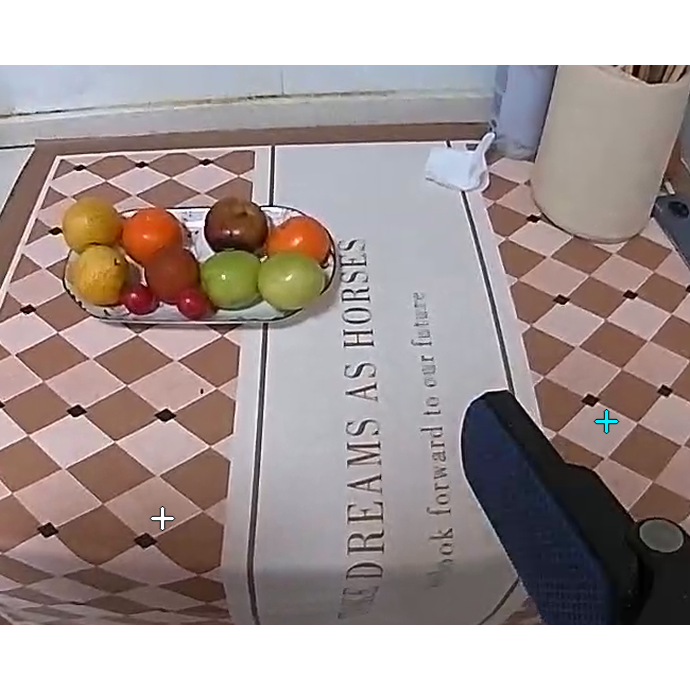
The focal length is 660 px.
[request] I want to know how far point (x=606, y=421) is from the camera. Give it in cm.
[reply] 56.9
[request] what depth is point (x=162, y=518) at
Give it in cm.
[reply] 50.6
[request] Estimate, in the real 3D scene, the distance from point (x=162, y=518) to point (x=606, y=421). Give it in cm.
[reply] 39.3
